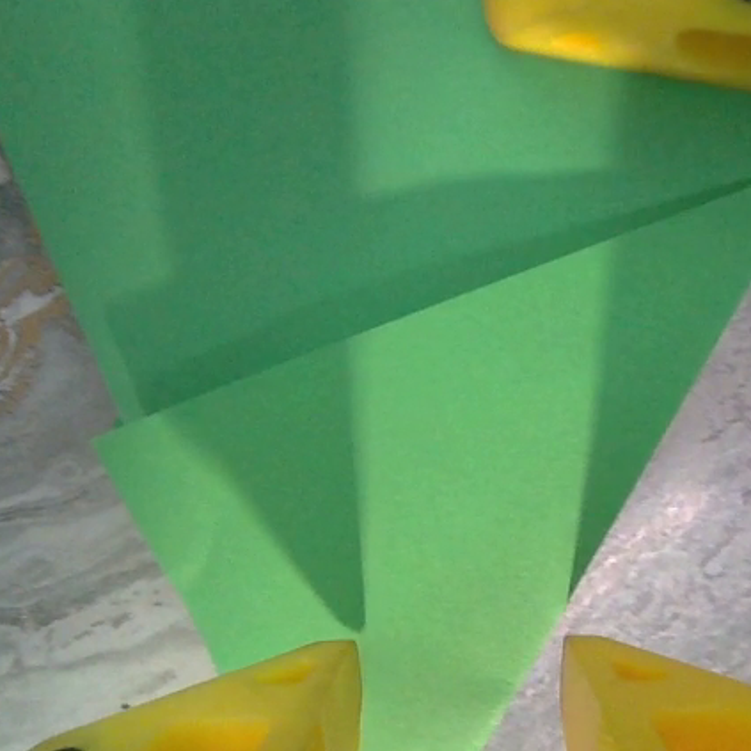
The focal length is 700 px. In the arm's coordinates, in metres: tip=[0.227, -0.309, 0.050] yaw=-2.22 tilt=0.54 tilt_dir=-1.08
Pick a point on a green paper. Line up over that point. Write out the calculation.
Green paper: at (448, 160)
Where the gripper would land: (450, 667)
Gap right in the image: about -0.002 m
Gap up in the image: about 0.067 m
Image right, in the arm's axes = (cos(yaw), sin(yaw)) = (cos(-2.22), sin(-2.22)) = (-0.605, -0.797)
Image up, in the arm's axes = (-sin(yaw), cos(yaw)) = (0.797, -0.605)
Move = gap right * image right + gap up * image up = -0.002 * (-0.605, -0.797) + 0.067 * (0.797, -0.605) = (0.055, -0.039) m
Goal = tip + move = (0.227, -0.309) + (0.055, -0.039) = (0.282, -0.348) m
Distance to move = sqrt(0.055^2 + (-0.039)^2) = 0.067 m
Lined up to begin with (within 0.02 m)? 0.067 >= 0.02, so no
